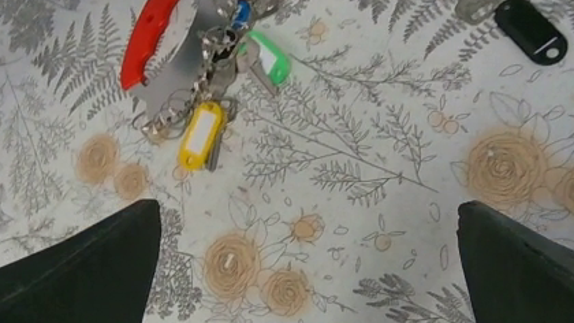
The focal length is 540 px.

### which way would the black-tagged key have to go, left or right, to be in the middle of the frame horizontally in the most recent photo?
Left.

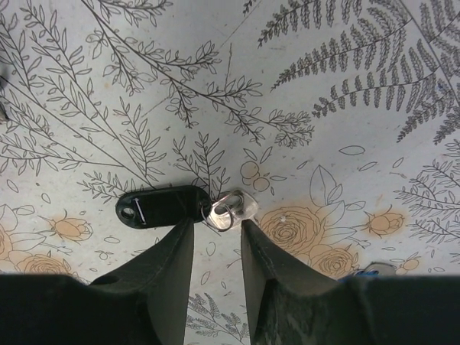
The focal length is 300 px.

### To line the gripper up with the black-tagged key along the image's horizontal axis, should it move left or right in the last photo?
Left.

